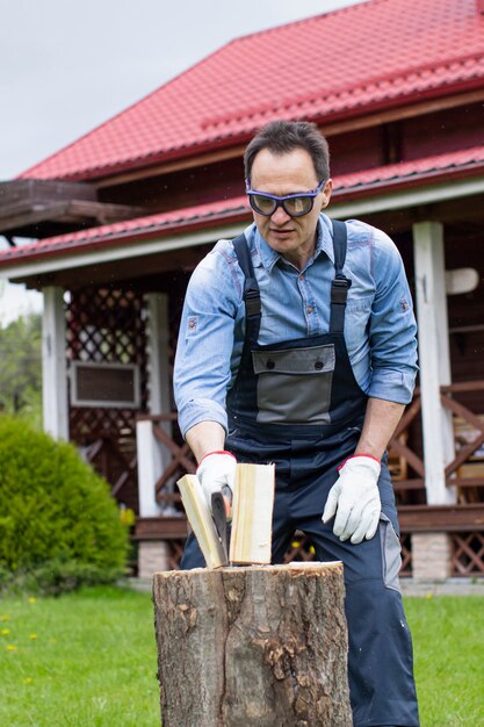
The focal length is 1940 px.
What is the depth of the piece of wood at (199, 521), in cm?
515.8
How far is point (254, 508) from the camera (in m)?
5.16
